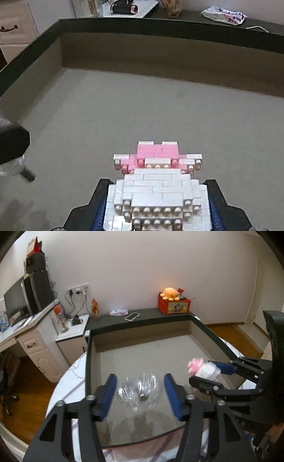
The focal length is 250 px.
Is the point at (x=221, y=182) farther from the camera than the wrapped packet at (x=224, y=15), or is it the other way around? the wrapped packet at (x=224, y=15)
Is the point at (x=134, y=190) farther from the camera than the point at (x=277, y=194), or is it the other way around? the point at (x=277, y=194)
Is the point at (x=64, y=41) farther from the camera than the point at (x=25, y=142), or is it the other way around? the point at (x=64, y=41)
